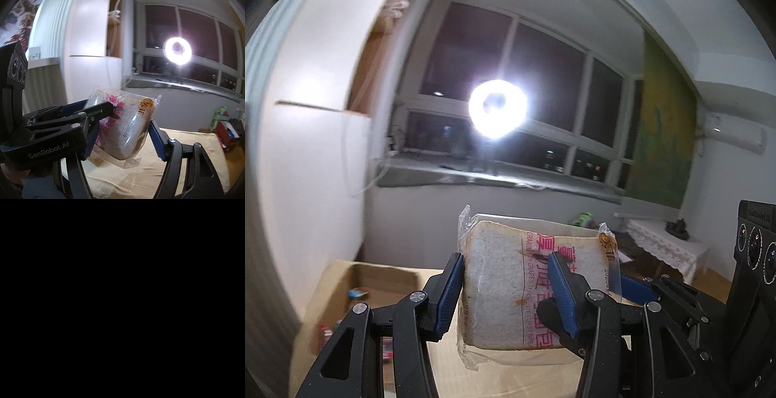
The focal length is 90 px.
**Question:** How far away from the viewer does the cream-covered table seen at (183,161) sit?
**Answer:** 26.0 centimetres

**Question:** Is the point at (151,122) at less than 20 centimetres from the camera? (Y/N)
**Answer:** Y

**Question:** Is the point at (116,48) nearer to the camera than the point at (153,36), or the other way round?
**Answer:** the point at (116,48)

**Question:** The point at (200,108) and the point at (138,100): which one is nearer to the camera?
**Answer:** the point at (138,100)

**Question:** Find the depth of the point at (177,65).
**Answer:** 82.1 centimetres

